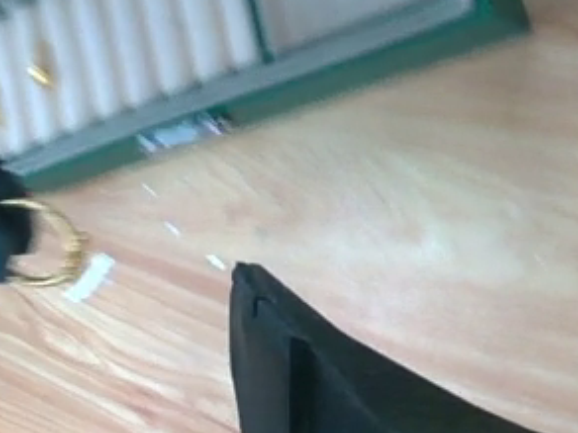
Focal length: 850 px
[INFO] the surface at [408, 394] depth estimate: 4 inches
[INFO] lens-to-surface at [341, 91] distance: 13 inches
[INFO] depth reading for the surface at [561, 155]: 12 inches
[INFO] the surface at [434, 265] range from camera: 13 inches
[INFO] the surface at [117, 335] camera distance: 16 inches
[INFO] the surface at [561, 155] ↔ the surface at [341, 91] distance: 3 inches
